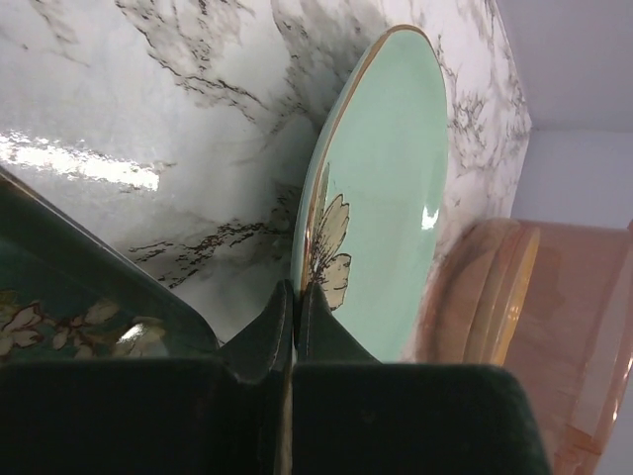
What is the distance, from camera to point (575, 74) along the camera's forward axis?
478mm

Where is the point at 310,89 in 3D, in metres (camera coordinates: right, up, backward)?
(-0.004, 0.069, -0.175)

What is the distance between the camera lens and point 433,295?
0.394 m

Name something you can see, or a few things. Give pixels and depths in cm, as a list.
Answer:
- plate [386, 188]: 23.2 cm

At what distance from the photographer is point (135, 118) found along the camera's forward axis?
0.376 ft

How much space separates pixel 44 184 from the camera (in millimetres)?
99

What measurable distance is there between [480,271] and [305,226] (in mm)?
318

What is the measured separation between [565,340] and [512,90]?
323 mm

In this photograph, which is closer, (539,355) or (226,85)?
(226,85)

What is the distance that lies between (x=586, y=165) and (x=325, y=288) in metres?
0.664

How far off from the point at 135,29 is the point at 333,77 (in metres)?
0.099

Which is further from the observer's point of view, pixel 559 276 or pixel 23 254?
pixel 559 276

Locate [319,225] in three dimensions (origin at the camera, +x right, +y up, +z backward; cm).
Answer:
(0.0, 0.7, -16.2)

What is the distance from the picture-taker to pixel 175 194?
0.431 ft

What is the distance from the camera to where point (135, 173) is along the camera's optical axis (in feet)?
0.389

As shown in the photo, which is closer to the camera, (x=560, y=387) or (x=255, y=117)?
(x=255, y=117)

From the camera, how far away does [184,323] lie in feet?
0.423

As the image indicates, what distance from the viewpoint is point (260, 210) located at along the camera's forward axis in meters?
0.167
